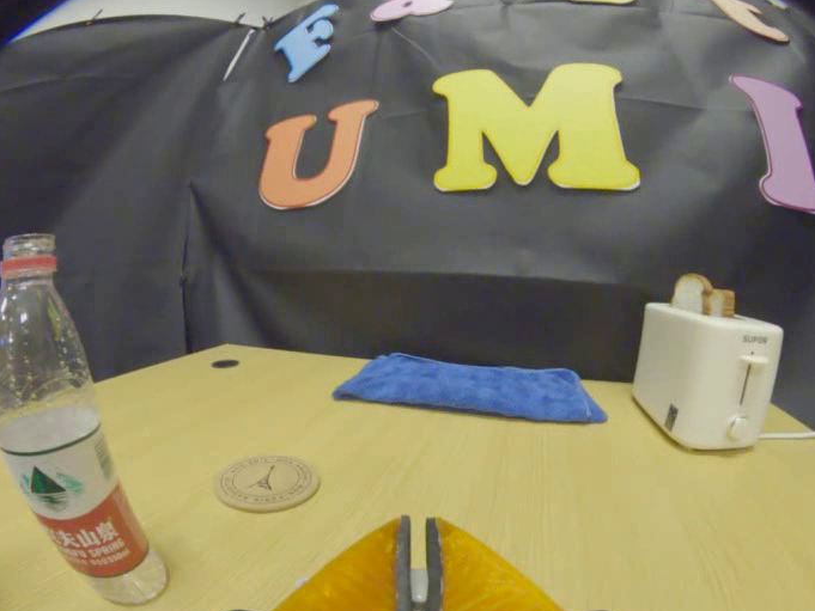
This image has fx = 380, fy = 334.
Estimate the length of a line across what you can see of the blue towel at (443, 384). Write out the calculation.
Real size ≈ 35.5 cm
Edge pixels: (353, 376), (592, 398)
Size in the image = √((592 − 353)² + (398 − 376)²) = 240 px
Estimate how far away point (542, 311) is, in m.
0.600
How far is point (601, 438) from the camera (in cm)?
39.9
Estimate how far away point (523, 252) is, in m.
0.589
